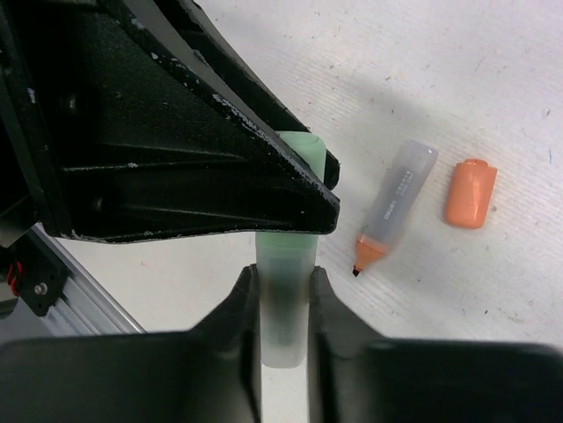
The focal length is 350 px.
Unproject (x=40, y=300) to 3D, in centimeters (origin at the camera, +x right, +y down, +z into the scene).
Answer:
(-28.2, 9.5, 38.9)

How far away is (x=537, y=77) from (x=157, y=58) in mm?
234

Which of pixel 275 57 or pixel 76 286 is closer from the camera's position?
pixel 275 57

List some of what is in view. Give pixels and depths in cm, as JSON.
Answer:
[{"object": "loose orange cap", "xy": [471, 191], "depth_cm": 21.3}]

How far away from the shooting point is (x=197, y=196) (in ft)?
0.325

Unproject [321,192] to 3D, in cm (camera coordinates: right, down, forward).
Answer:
(1.0, -0.7, 10.4)

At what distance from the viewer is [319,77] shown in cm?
26.6

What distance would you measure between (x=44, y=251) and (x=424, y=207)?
0.399m

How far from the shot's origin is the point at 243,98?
0.376 ft

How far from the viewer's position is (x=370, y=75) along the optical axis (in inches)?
9.88

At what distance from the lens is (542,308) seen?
0.706 ft

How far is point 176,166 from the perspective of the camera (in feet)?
0.304

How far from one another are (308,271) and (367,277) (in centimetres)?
13.2

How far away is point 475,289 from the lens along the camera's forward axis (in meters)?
0.229

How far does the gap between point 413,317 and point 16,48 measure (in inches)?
9.87

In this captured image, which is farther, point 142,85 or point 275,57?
point 275,57

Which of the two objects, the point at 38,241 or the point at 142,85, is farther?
the point at 38,241

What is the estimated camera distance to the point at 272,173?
0.097m
